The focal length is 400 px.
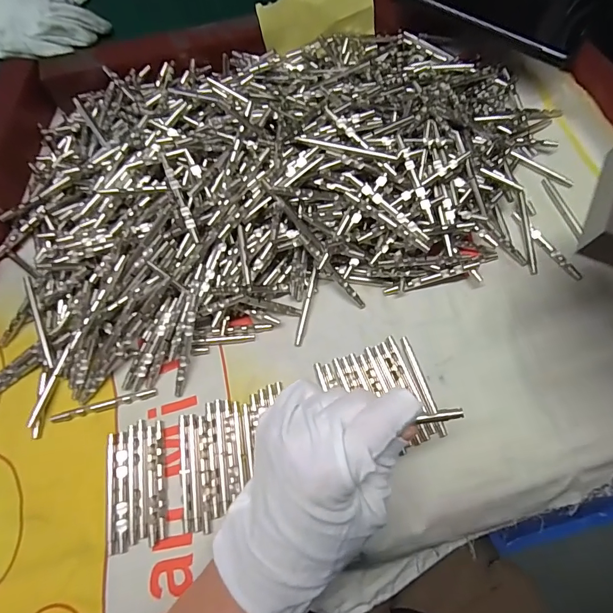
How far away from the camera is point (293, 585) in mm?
191

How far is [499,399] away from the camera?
266mm

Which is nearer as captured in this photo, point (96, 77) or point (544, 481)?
point (544, 481)

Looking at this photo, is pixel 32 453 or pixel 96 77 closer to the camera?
pixel 32 453

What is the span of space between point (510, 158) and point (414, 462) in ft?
0.828

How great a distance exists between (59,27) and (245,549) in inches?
18.08

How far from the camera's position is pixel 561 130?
349mm

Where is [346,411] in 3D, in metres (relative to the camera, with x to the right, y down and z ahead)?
(0.019, 0.051, 0.195)

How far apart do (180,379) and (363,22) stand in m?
0.340

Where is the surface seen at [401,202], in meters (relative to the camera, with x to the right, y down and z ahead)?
(0.066, -0.072, 0.279)

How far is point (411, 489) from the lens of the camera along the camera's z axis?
25.3 centimetres

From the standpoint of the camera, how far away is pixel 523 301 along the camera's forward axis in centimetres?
29.4

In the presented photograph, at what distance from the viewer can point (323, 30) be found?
34.5cm

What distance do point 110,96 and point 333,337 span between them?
261 millimetres

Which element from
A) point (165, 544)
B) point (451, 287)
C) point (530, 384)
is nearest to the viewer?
point (165, 544)

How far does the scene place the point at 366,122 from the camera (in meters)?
0.290

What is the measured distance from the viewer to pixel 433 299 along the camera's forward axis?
0.293 metres

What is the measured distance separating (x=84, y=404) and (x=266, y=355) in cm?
12.5

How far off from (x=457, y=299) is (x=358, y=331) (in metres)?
0.077

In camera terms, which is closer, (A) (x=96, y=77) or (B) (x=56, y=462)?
(B) (x=56, y=462)

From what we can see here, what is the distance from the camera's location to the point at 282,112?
0.919ft

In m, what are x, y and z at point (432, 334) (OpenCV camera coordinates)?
(0.088, 0.020, 0.283)

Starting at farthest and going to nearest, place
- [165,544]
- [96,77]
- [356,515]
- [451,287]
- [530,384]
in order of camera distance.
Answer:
[96,77]
[451,287]
[530,384]
[165,544]
[356,515]
